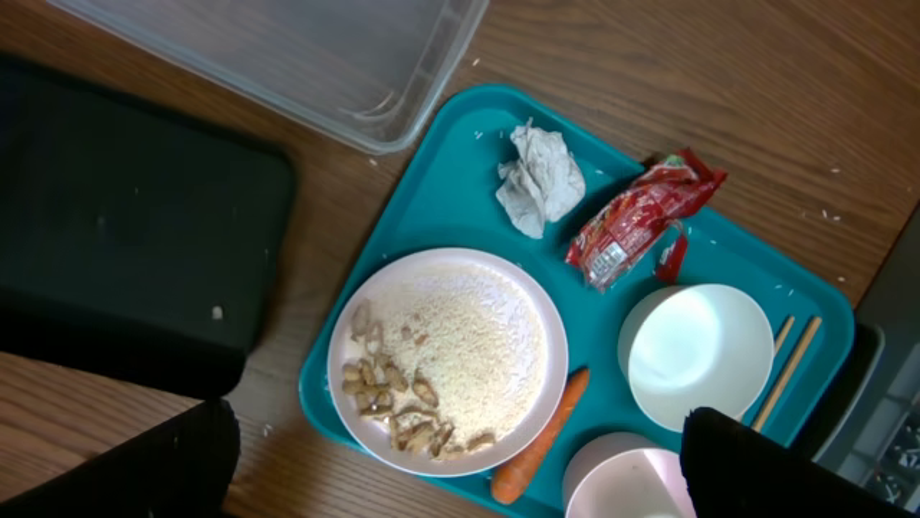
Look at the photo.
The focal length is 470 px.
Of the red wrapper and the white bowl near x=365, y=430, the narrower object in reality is the red wrapper.
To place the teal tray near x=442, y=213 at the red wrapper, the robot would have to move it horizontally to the right in the image.
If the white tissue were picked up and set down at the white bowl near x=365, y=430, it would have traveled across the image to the left.
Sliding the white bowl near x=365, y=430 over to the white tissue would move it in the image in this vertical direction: up.
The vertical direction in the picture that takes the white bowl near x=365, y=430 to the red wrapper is up.
